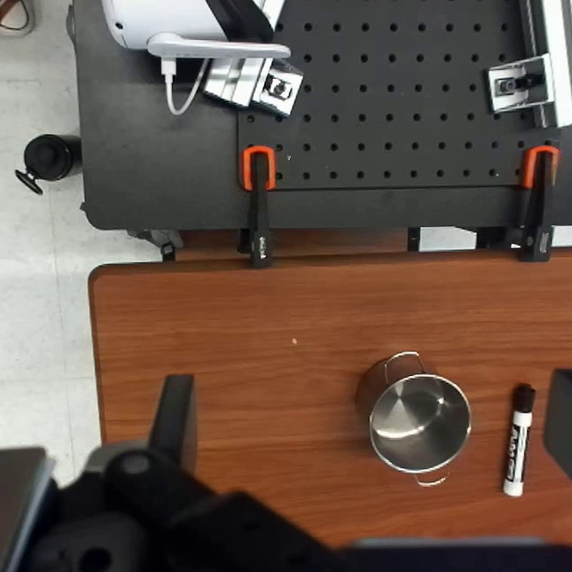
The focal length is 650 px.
width of the silver pot? -> Approximately 11.5cm
